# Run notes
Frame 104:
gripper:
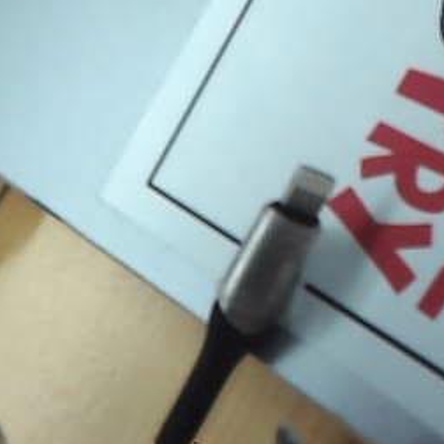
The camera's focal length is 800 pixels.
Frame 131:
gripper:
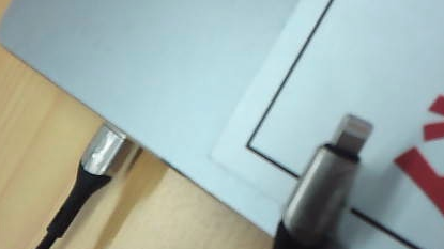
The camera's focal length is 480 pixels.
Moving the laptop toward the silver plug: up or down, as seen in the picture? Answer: Down.
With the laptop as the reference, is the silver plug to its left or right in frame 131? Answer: Right.
